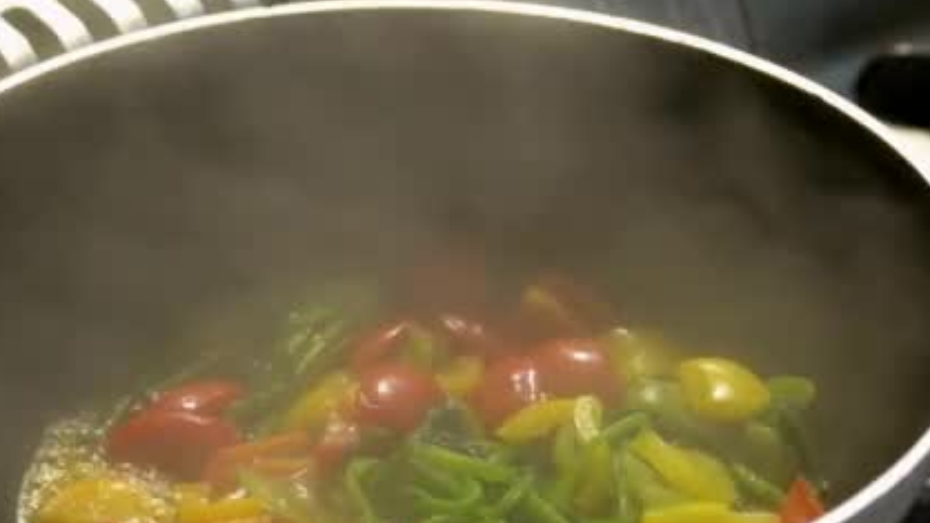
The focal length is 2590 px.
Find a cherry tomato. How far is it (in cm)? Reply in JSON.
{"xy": [170, 441], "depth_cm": 76.0}
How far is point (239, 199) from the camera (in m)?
0.798
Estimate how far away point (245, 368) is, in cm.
80.3
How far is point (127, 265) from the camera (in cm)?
78.9
